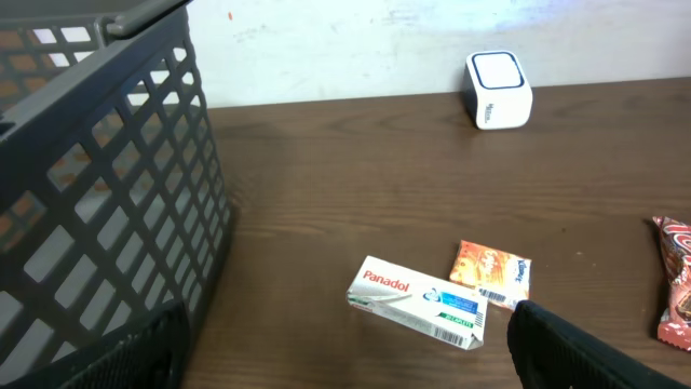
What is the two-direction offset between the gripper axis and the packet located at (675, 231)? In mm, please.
347 mm to the right, 125 mm down.
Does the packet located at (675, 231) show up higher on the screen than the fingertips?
Yes.
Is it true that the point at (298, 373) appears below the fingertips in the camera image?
Yes.
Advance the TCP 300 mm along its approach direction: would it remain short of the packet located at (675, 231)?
No.
